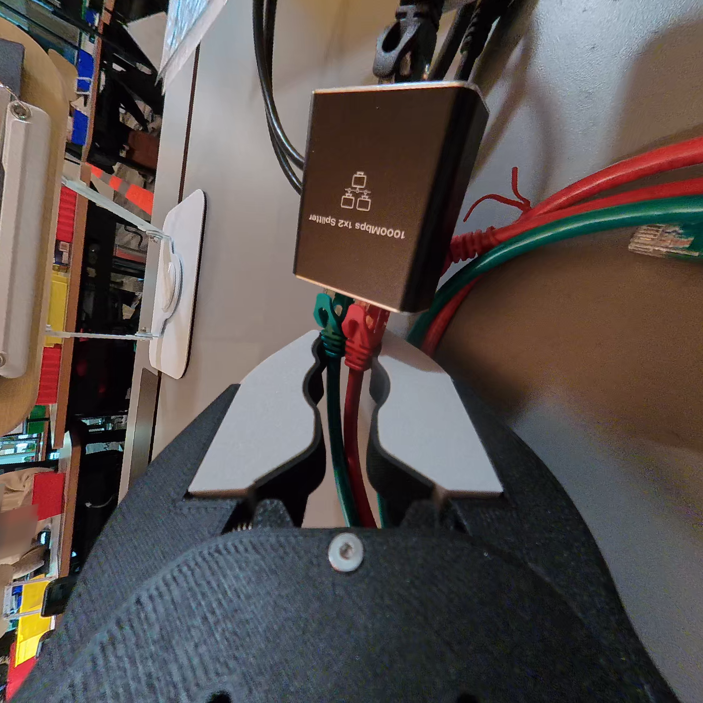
From where the picture was taken, point (506, 90) is about 116 millimetres away.
The distance between the camera and point (57, 611) comes out to 408 millimetres.
From the lens, point (69, 360) is about 1260 millimetres away.
The camera is separated from point (515, 42) by 115 millimetres.
Of point (357, 256) and point (109, 115), the one sitting further away is point (109, 115).
